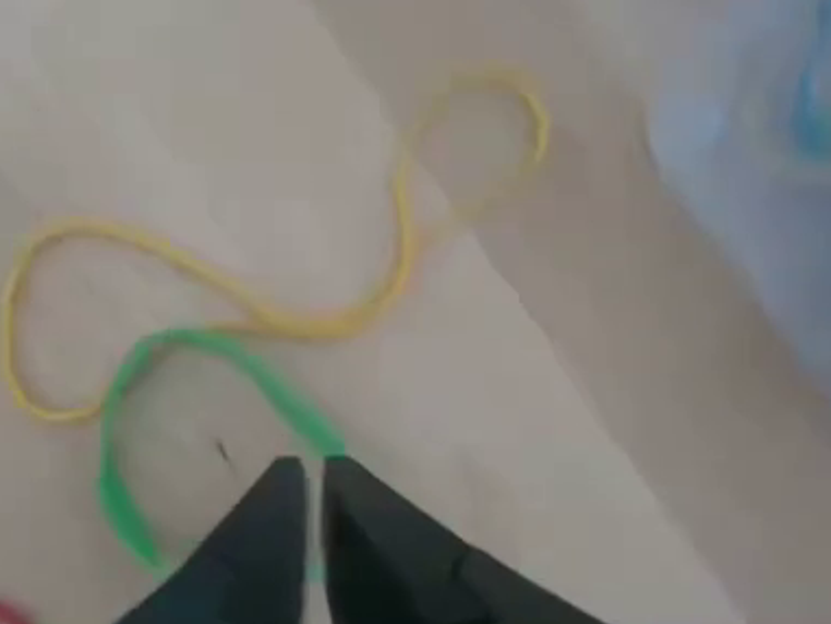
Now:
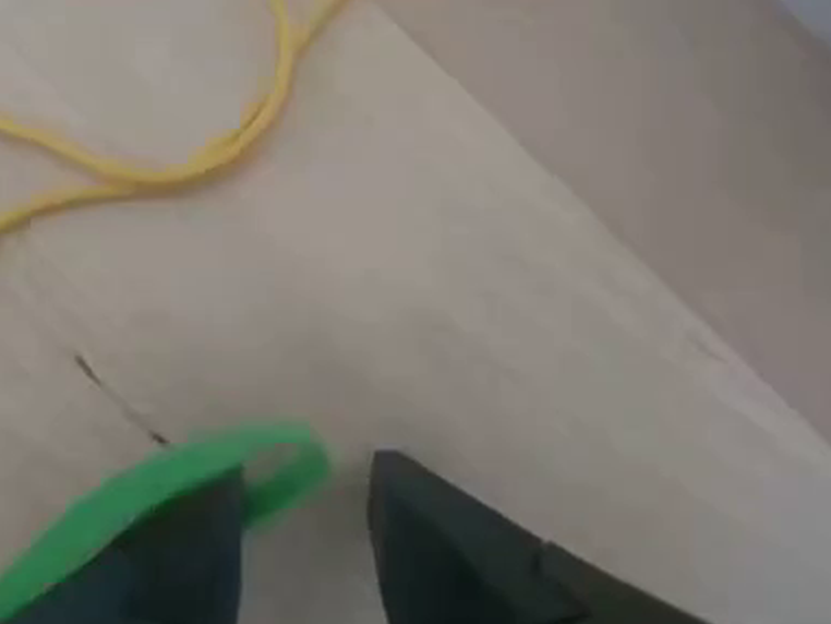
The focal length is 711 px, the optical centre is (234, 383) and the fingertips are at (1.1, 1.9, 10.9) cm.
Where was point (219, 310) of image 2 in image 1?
[324, 426]
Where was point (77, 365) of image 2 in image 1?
[217, 449]
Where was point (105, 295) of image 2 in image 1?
[247, 403]
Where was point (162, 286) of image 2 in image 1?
[288, 403]
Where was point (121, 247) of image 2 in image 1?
[265, 370]
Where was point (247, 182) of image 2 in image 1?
[363, 339]
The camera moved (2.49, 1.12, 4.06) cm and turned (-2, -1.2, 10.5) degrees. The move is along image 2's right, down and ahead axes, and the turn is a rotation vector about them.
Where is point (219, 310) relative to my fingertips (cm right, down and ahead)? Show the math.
In image 1: (324, 426)
Lens distortion: small
Without the rotation = (324, 426) rotated by (2, 1.2, -10.5) degrees = (343, 383)
Parallax in x = 343 - 219 = 124 px
Pixels from centre = 343 - 234 = 109 px
Depth = (focal length * move right - pixels from centre * move ahead) / parallax = (711 * 2.49 - 109 * 4.06) / 124 = (1770.39 - 442.54) / 124 = 1327.85 / 124 = 10.7 cm
Right of the camera = (x - centre x) * depth / focal length = (219 - 234) * 10.7 / 711 = -0.2 cm
Down from the camera = (y - centre y) * depth / focal length = (310 - 383) * 10.7 / 711 = -1.1 cm
Offset = (right, down, depth) - fingertips = (-0.2, -1.1, 10.7) - (1.1, 1.9, 10.9) = (-1.3, -3.0, -0.2) cm
Between the fingers? no
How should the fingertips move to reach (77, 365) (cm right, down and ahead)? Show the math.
In image 1: (217, 449)
Lens distortion: small
Without the rotation = (217, 449) rotated by (2, 1.2, -10.5) degrees = (242, 425)
Parallax in x = 242 - 77 = 165 px
Pixels from centre = 242 - 234 = 8 px
Depth = (focal length * move right - pixels from centre * move ahead) / parallax = (711 * 2.49 - 8 * 4.06) / 165 = (1770.39 - 32.48) / 165 = 1737.91 / 165 = 10.5 cm
Right of the camera = (x - centre x) * depth / focal length = (77 - 234) * 10.5 / 711 = -2.3 cm
Down from the camera = (y - centre y) * depth / focal length = (365 - 383) * 10.5 / 711 = -0.3 cm
Offset = (right, down, depth) - fingertips = (-2.3, -0.3, 10.5) - (1.1, 1.9, 10.9) = (-3.4, -2.2, -0.4) cm
Between the fingers? no
